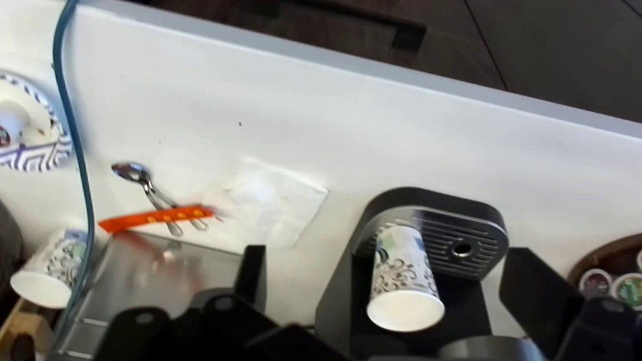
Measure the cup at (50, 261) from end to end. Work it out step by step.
True size ~ 11.7 cm
Edges: (34, 302), (64, 228)
Size in the image = sqrt((64 - 34)**2 + (302 - 228)**2) = 80 px
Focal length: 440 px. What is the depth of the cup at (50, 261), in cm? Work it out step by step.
Depth = focal length * true size / size in the image = 440 * 11.7 / 80 = 64.3 cm
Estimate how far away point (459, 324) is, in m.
0.585
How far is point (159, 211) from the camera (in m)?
0.649
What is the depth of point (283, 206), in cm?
62.5
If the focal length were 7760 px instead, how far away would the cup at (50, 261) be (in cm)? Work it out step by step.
Depth = focal length * true size / size in the image = 7760 * 11.7 / 80 = 1134.9 cm
